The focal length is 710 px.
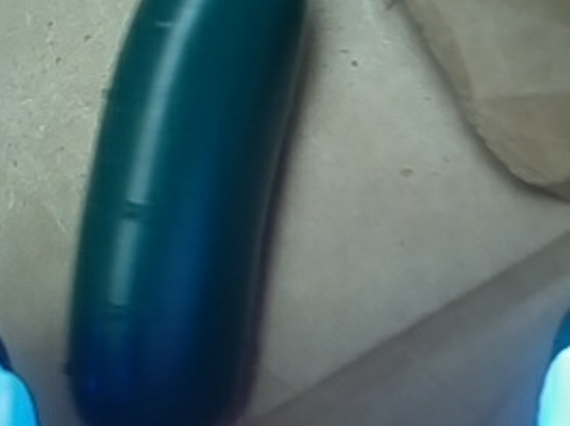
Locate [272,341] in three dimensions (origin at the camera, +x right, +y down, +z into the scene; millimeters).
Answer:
(-2, 19, 107)

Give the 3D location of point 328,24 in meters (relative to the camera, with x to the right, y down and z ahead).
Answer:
(0.007, -0.028, 0.106)

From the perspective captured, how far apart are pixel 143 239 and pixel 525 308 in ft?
0.184

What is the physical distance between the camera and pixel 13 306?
109mm

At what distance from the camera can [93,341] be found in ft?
0.289

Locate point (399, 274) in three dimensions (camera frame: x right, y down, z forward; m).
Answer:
(0.017, 0.009, 0.106)

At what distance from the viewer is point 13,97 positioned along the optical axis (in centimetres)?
10.9

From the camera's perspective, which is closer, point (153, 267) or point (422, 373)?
point (153, 267)

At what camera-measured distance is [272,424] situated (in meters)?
0.107

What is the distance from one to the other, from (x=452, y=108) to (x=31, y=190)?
65mm

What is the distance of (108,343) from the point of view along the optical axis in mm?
87

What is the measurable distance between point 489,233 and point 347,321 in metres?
0.024

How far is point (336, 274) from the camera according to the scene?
107 millimetres

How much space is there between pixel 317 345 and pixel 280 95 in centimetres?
3.7

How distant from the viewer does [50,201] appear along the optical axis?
0.109 metres

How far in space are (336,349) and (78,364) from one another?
1.45 inches

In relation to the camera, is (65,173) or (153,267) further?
(65,173)

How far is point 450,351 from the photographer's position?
106 millimetres

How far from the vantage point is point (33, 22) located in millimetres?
109
